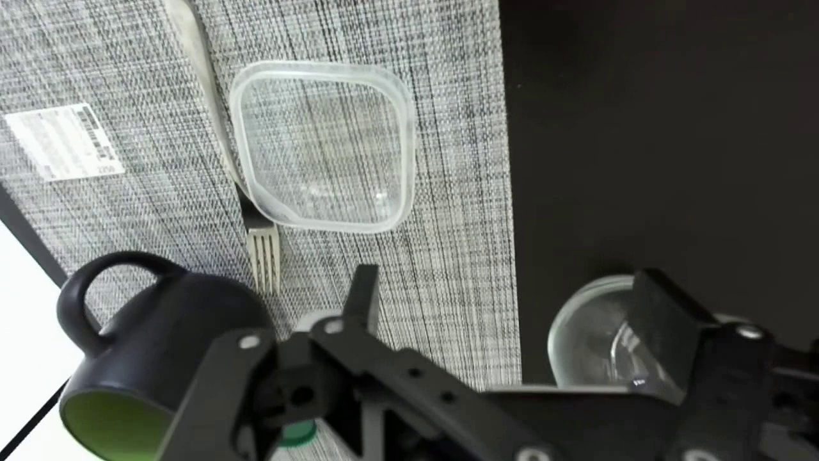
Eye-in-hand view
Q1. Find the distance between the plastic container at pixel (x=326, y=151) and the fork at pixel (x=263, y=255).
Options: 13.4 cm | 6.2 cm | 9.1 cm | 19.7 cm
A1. 9.1 cm

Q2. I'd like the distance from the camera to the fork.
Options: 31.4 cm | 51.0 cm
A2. 31.4 cm

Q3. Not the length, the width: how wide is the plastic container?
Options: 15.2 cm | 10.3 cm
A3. 10.3 cm

